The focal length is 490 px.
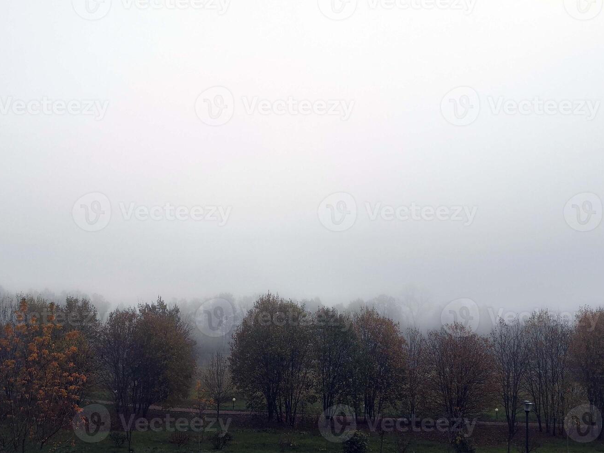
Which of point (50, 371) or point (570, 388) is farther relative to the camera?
point (570, 388)

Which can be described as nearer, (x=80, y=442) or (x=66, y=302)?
(x=80, y=442)

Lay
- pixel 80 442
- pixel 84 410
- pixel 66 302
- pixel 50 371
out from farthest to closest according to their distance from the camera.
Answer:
pixel 66 302 > pixel 84 410 > pixel 80 442 > pixel 50 371

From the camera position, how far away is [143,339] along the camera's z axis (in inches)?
1689

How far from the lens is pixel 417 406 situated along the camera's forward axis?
42.8m

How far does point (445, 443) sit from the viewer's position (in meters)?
37.2

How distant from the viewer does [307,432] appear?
39.9 metres

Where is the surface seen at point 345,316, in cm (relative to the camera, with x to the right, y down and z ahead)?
(439, 920, 4939)

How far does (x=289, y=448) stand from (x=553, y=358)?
85.4 ft

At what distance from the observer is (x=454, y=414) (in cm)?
4126

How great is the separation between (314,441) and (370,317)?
13587mm

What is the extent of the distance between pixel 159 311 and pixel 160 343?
35.2ft

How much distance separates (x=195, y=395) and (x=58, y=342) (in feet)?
62.3

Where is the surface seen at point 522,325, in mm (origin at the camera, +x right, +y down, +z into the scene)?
(21831, 9796, 48363)

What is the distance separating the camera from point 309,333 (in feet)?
149

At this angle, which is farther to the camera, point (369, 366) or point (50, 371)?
point (369, 366)

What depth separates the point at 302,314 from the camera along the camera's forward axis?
151 feet

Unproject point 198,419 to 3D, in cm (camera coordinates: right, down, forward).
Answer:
(-878, 1645, 4130)

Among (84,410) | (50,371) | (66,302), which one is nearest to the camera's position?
(50,371)

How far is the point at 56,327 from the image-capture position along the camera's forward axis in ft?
85.0

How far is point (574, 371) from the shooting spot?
1703 inches

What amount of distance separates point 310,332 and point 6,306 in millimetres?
27907

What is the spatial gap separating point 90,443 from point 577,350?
131 feet
